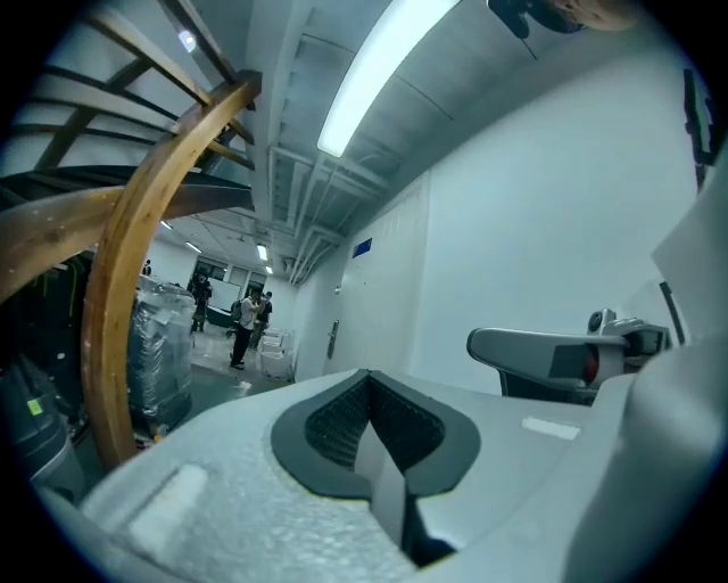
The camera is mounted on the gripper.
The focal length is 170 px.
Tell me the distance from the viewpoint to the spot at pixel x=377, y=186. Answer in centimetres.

It's about 141.5 cm away.

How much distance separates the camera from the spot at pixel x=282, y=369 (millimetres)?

Its depth is about 2908 mm.

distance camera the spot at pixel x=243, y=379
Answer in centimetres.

Depth: 222.9 cm.

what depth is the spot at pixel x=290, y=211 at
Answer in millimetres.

That's 1841 mm.

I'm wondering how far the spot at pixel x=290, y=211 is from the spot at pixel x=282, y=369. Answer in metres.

2.785 m or so.

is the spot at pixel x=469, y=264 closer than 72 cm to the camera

yes

